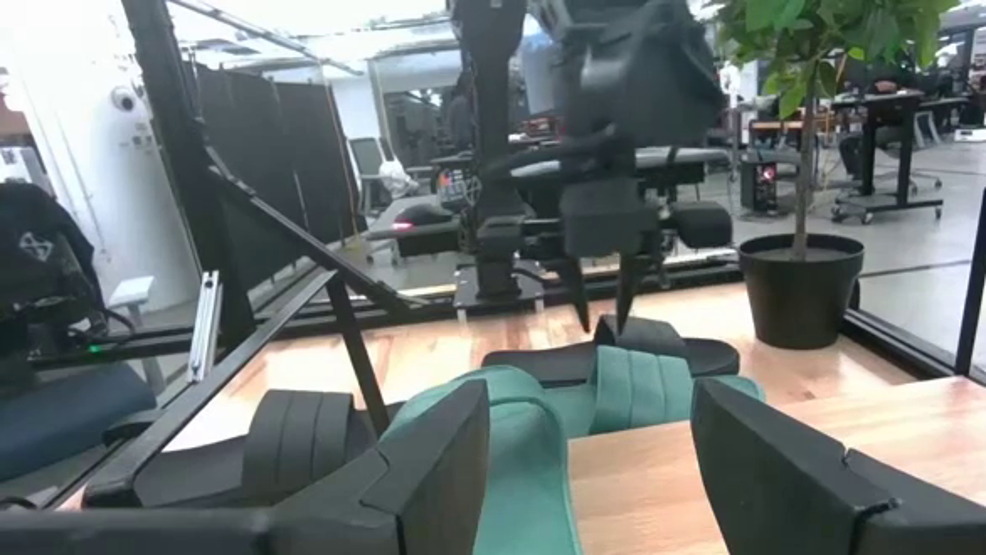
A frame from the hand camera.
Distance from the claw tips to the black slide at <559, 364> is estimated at 40.8 centimetres.
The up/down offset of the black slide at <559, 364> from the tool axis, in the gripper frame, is 17.6 centimetres down.
